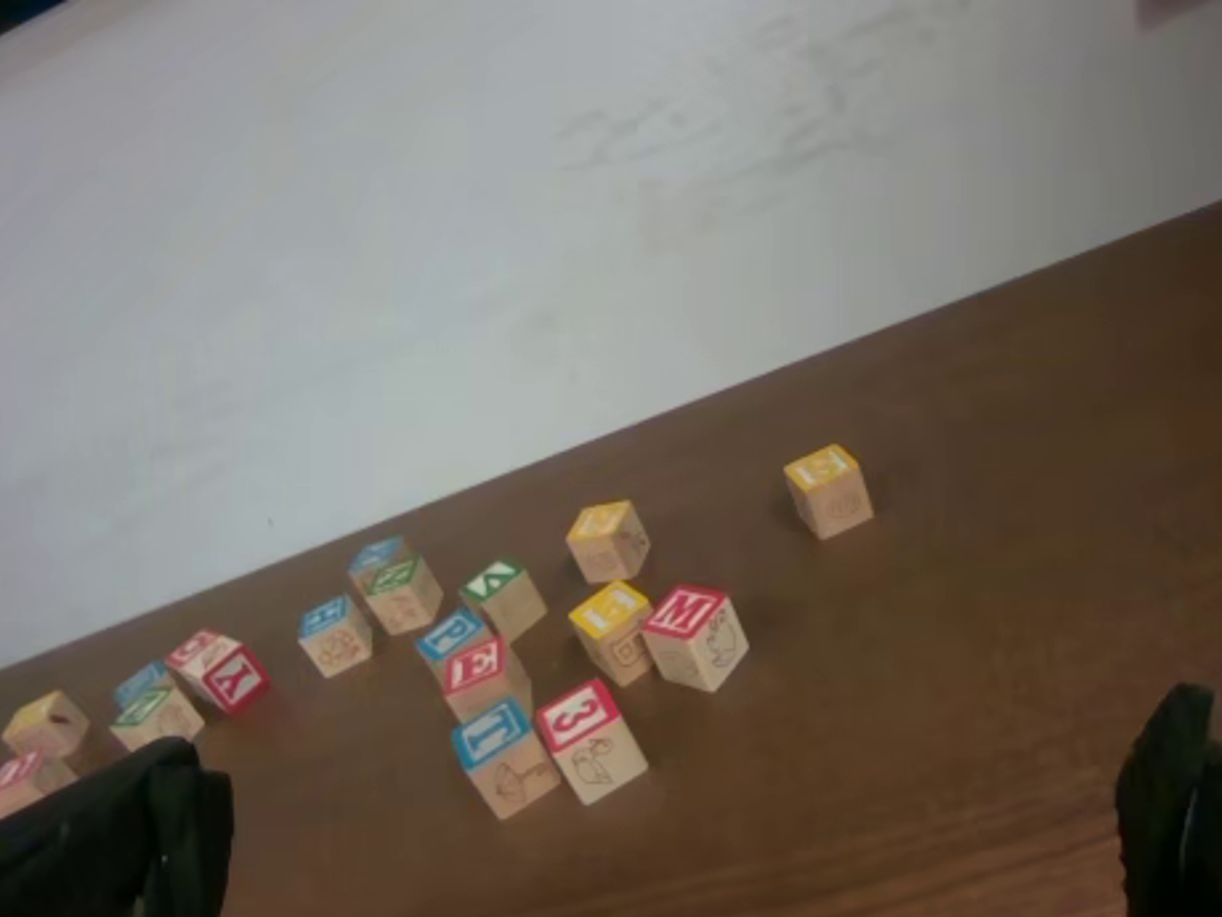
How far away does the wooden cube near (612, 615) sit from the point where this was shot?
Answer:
Roughly 0.389 m.
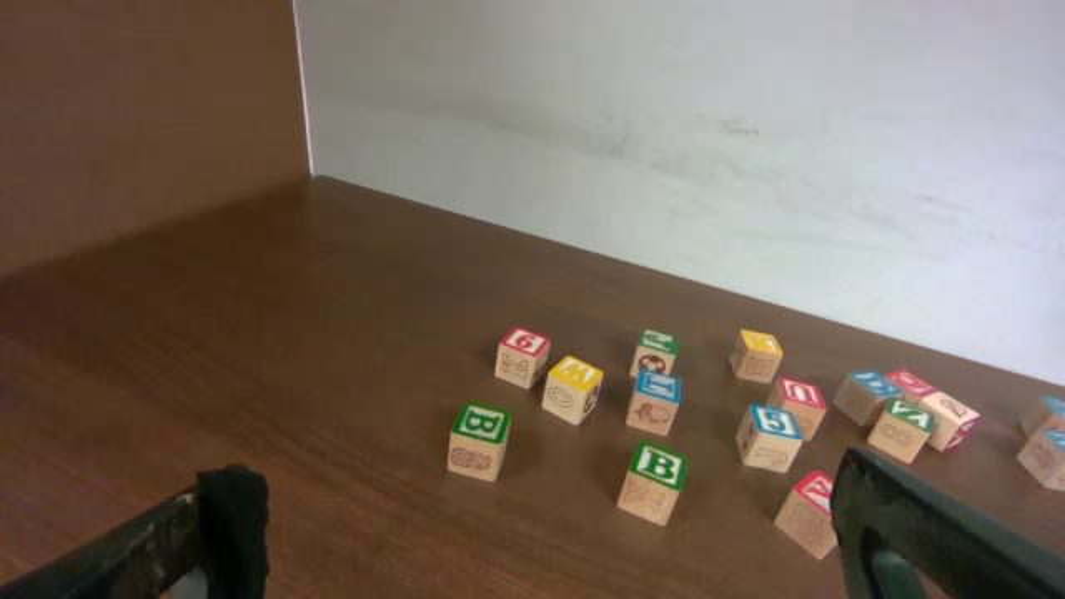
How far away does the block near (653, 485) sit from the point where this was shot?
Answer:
Roughly 0.299 m.
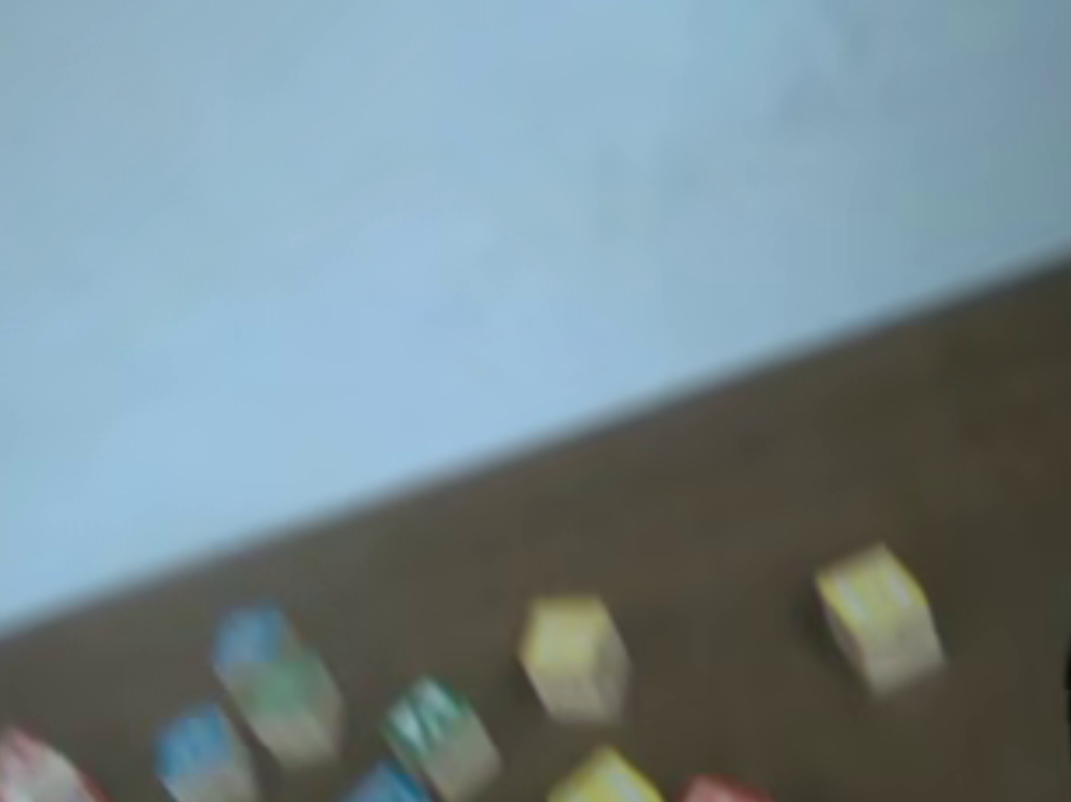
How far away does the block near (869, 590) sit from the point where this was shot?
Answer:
Roughly 0.430 m.
